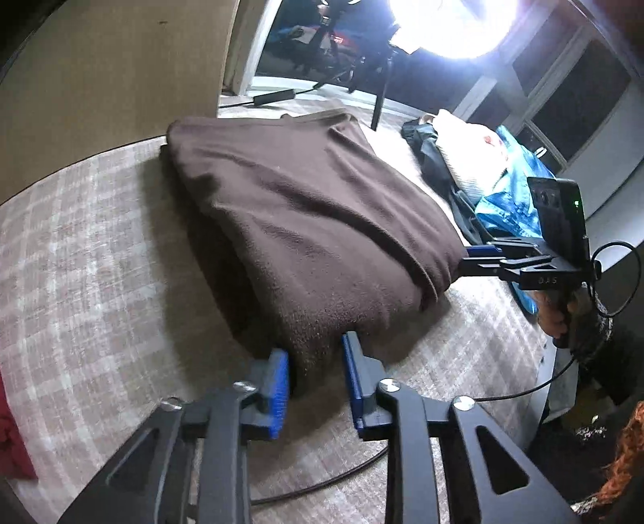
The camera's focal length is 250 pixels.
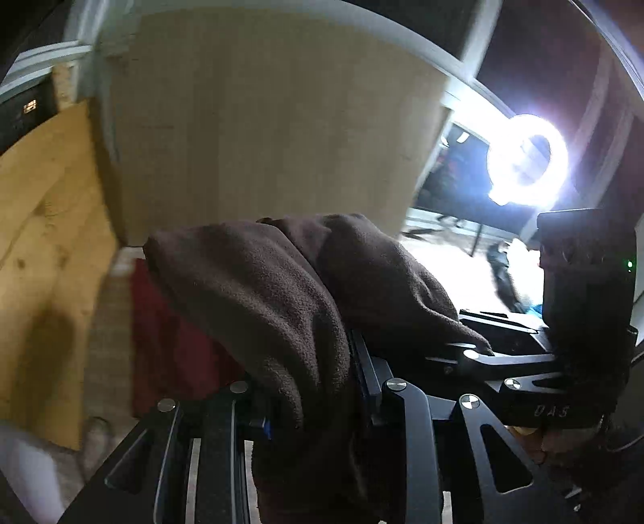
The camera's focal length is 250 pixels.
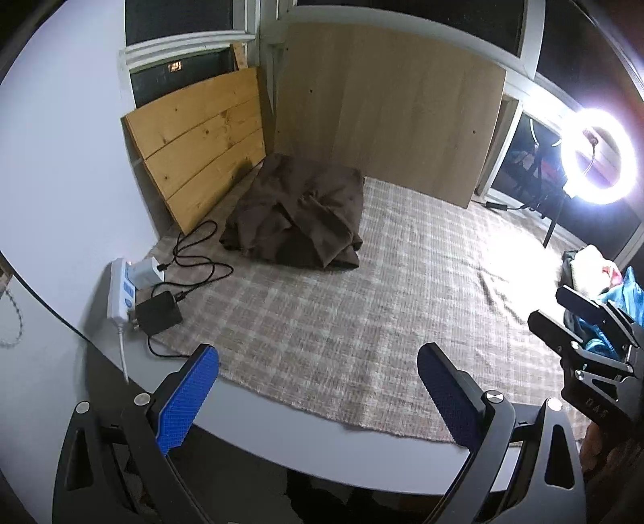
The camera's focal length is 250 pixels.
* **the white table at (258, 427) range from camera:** 242 mm
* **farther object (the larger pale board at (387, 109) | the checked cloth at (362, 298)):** The larger pale board
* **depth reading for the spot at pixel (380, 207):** 495 mm
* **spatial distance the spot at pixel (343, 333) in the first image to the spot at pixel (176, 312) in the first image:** 110 mm
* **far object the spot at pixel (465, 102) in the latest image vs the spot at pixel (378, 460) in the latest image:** The spot at pixel (465, 102) in the latest image
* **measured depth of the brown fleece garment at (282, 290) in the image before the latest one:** 95 mm
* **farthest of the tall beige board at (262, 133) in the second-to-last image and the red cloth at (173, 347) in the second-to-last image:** The tall beige board
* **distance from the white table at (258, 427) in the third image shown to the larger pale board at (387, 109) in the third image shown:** 633 mm
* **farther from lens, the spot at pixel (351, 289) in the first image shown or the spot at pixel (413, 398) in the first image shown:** The spot at pixel (351, 289) in the first image shown
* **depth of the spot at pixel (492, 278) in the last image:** 412 mm
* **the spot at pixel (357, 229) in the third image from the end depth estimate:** 164 mm
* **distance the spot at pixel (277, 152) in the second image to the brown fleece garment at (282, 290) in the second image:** 303 mm
